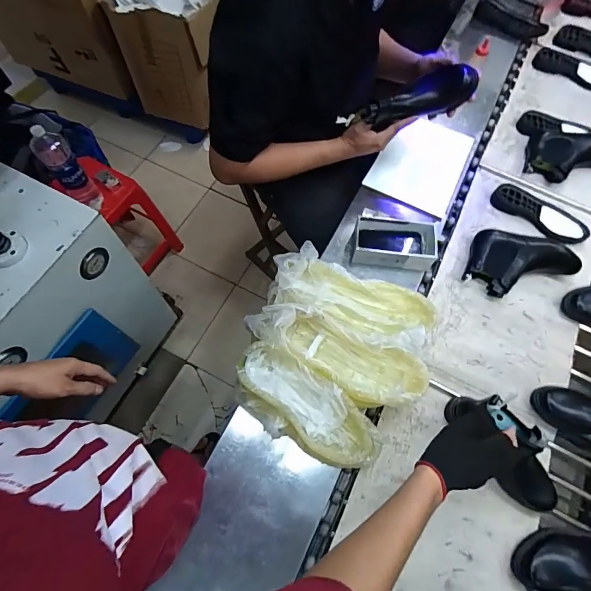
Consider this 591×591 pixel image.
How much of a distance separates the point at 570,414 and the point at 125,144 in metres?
2.167

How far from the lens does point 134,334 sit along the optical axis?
3.700ft

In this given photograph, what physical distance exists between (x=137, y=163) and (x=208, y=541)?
5.698ft

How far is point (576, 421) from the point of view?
0.729m

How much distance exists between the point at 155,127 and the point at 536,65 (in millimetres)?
1672

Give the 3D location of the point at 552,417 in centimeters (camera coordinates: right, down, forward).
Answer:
(53.4, 25.4, 75.3)

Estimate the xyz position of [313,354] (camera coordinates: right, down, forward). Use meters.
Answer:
(0.034, 0.112, 0.687)

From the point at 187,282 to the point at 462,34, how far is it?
1390 mm

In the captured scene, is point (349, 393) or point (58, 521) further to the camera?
point (349, 393)

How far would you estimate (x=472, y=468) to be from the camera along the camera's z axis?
531 millimetres

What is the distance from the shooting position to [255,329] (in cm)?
71.6

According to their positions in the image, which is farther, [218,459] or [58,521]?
[218,459]

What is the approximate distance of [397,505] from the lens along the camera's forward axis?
0.455 meters

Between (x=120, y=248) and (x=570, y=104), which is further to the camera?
(x=570, y=104)

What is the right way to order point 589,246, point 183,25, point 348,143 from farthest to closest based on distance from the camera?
point 183,25
point 589,246
point 348,143

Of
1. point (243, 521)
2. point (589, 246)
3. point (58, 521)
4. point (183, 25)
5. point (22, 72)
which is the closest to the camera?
point (58, 521)

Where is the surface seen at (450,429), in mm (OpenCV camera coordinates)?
(236, 205, 553)

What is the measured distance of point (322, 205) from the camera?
3.379ft

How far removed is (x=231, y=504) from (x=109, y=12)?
1761 millimetres

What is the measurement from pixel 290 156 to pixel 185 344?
3.248 feet

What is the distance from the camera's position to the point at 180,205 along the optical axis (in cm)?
178.2

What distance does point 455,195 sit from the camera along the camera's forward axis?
3.098 ft

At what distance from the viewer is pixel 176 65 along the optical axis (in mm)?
1511
